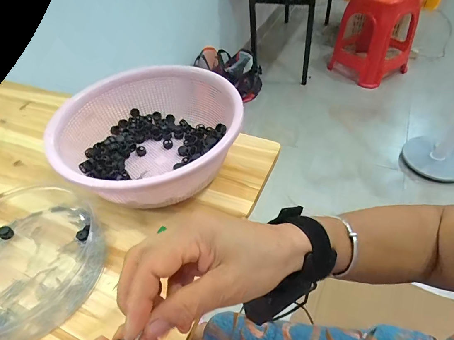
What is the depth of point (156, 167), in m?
0.42
